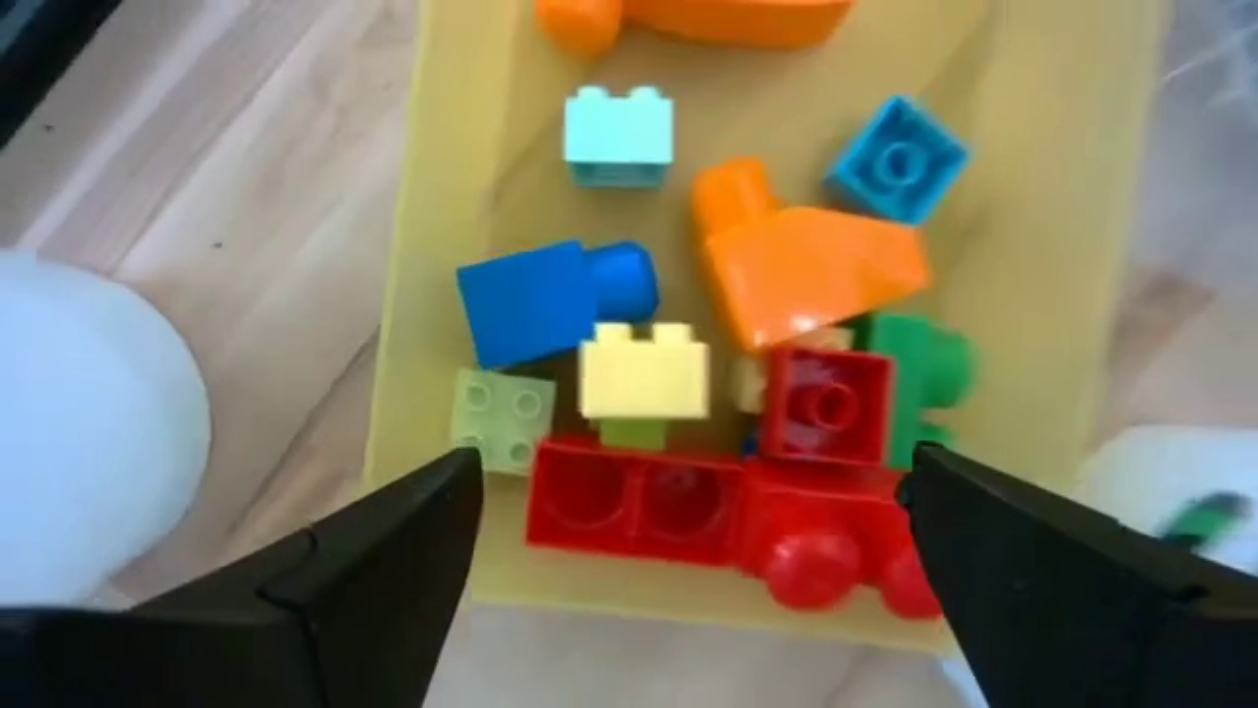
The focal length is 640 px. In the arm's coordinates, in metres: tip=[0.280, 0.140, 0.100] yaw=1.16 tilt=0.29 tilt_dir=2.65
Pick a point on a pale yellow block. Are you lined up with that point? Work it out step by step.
Pale yellow block: at (647, 370)
Spot straight below the gripper: (669, 421)
Offset right in the image ≈ -0.006 m
Offset up in the image ≈ 0.013 m
Image right, in the arm's axes = (cos(yaw), sin(yaw)) = (cos(1.16), sin(1.16)) = (0.399, 0.917)
Image up, in the arm's axes = (-sin(yaw), cos(yaw)) = (-0.917, 0.399)
Move = offset right × image right + offset up × image up = -0.006 × (0.399, 0.917) + 0.013 × (-0.917, 0.399) = (-0.014, 0.000) m
New position = tip + move = (0.280, 0.140) + (-0.014, 0.000) = (0.266, 0.140) m
Length of the move = √((-0.014)² + 0.000²) = 0.014 m
Lined up (within 0.02 m)? 0.014 < 0.02, so yes
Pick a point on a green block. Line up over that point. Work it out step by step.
Green block: at (909, 364)
Spot straight below the gripper: (669, 421)
Offset right in the image ≈ 0.078 m
Offset up in the image ≈ 0.012 m
Image right, in the arm's axes = (cos(yaw), sin(yaw)) = (cos(1.16), sin(1.16)) = (0.399, 0.917)
Image up, in the arm's axes = (-sin(yaw), cos(yaw)) = (-0.917, 0.399)
Move = offset right × image right + offset up × image up = 0.078 × (0.399, 0.917) + 0.012 × (-0.917, 0.399) = (0.020, 0.076) m
New position = tip + move = (0.280, 0.140) + (0.020, 0.076) = (0.300, 0.216) m
Length of the move = √(0.020² + 0.076²) = 0.079 m
Lined up before moving (within 0.02 m)? 0.079 ≥ 0.02, so no
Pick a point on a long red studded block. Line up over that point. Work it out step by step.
Long red studded block: at (679, 510)
Spot straight below the gripper: (669, 421)
Offset right in the image ≈ 0.005 m
Offset up in the image ≈ -0.033 m
Image right, in the arm's axes = (cos(yaw), sin(yaw)) = (cos(1.16), sin(1.16)) = (0.399, 0.917)
Image up, in the arm's axes = (-sin(yaw), cos(yaw)) = (-0.917, 0.399)
Move = offset right × image right + offset up × image up = 0.005 × (0.399, 0.917) + (-0.033) × (-0.917, 0.399) = (0.032, -0.009) m
New position = tip + move = (0.280, 0.140) + (0.032, -0.009) = (0.312, 0.131) m
Length of the move = √(0.032² + (-0.009)²) = 0.033 m
Lined up before moving (within 0.02 m)? 0.033 ≥ 0.02, so no
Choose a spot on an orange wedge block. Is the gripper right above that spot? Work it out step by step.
Orange wedge block: at (806, 266)
Spot straight below the gripper: (669, 421)
Offset right in the image ≈ 0.044 m
Offset up in the image ≈ 0.042 m
Image right, in the arm's axes = (cos(yaw), sin(yaw)) = (cos(1.16), sin(1.16)) = (0.399, 0.917)
Image up, in the arm's axes = (-sin(yaw), cos(yaw)) = (-0.917, 0.399)
Move = offset right × image right + offset up × image up = 0.044 × (0.399, 0.917) + 0.042 × (-0.917, 0.399) = (-0.021, 0.057) m
New position = tip + move = (0.280, 0.140) + (-0.021, 0.057) = (0.259, 0.197) m
Length of the move = √((-0.021)² + 0.057²) = 0.061 m
Lined up (within 0.02 m)? 0.061 ≥ 0.02, so no
